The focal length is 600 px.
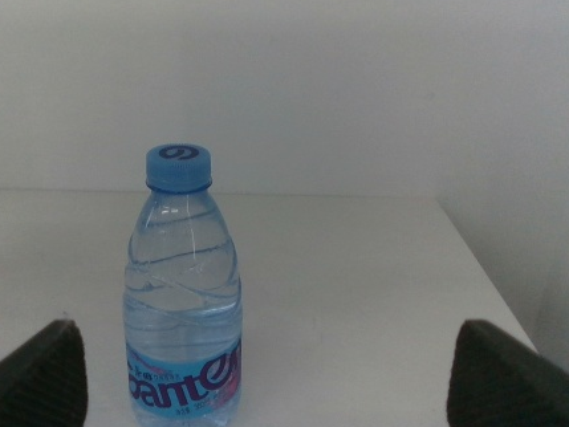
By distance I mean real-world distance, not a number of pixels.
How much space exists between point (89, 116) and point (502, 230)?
473 millimetres

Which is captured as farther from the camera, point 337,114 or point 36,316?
point 337,114

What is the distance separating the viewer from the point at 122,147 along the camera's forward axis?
63.0 cm

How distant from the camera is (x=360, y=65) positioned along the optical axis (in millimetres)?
607

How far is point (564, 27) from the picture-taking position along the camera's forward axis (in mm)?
602

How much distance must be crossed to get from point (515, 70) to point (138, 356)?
48.1 cm

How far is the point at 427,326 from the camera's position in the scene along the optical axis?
47.4cm

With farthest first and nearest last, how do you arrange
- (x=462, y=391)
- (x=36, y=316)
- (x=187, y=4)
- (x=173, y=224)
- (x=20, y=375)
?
(x=187, y=4), (x=36, y=316), (x=173, y=224), (x=462, y=391), (x=20, y=375)

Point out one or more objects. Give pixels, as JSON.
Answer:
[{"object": "water bottle", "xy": [187, 297]}]

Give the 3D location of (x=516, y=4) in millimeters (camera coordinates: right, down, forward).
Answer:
(220, -199, 590)

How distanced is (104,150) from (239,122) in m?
0.149

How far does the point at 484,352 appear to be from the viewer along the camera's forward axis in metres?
0.107

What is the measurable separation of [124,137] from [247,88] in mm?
141

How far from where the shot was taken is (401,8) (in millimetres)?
585

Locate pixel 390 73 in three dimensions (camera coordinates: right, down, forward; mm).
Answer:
(106, -141, 613)

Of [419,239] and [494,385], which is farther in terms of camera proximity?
[419,239]

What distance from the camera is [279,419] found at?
0.373m

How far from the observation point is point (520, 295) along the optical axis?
2.450 ft
